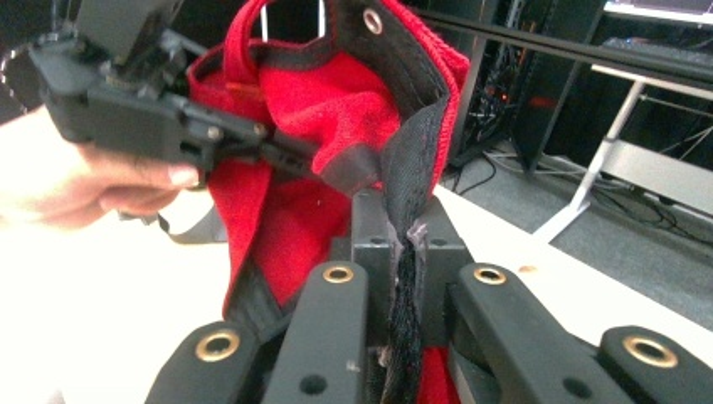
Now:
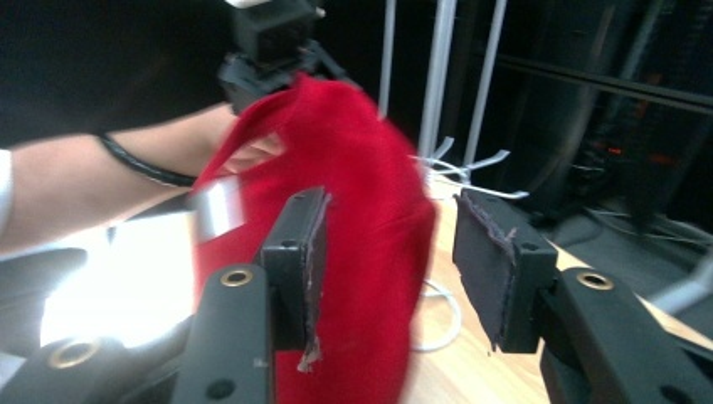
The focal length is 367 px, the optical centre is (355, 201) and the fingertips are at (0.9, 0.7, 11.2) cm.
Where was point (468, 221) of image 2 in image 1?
[379, 333]
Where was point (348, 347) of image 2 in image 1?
out of view
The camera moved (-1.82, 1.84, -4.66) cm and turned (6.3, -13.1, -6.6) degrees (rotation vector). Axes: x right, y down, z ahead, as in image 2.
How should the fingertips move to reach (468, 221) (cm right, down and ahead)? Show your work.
Match in image 1: (379, 333)
Lens distortion: small
Corrected for the turn = (379, 333) rotated by (-6.3, 13.1, 6.6) degrees = (450, 394)
Shift in y = 394 - 221 = 173 px
Pixels from centre = 394 - 201 = 193 px
Depth = (focal length * move down - pixels from centre * move ahead) / shift = (367 * 1.84 - 193 * (-4.66)) / 173 = (675.28 - (-899.38)) / 173 = 1574.66 / 173 = 9.1 cm
Right of the camera = (x - centre x) * depth / focal length = (468 - 355) * 9.1 / 367 = 2.8 cm
Down from the camera = (y - centre y) * depth / focal length = (221 - 201) * 9.1 / 367 = 0.5 cm
From the fingertips = (right, down, depth) - fingertips = (2.8, 0.5, 9.1) - (0.9, 0.7, 11.2) = (1.9, -0.2, -2.1) cm
Would the fingertips close on that exact spot? yes
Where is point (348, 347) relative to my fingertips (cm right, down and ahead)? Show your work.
Match in image 1: out of view, so can't triangulate
Estimated depth ≈ 15.3 cm
Right of the camera = (x - centre x) * depth / focal length = (348 - 355) * 15.3 / 367 = -0.3 cm
Down from the camera = (y - centre y) * depth / focal length = (347 - 201) * 15.3 / 367 = 6.1 cm
From the fingertips = (right, down, depth) - fingertips = (-0.3, 6.1, 15.3) - (0.9, 0.7, 11.2) = (-1.2, 5.4, 4.1) cm
Would the fingertips close on that exact spot? no
